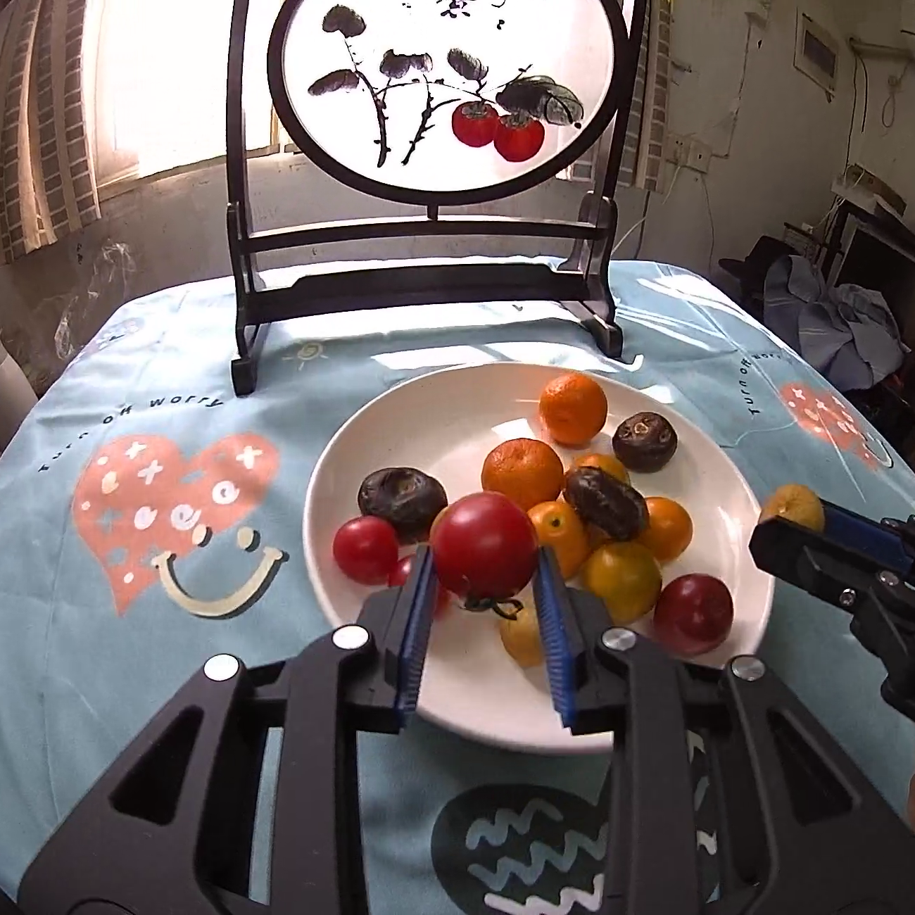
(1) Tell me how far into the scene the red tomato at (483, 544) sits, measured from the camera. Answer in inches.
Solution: 4.3 in.
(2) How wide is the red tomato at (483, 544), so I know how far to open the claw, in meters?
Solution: 0.028 m.
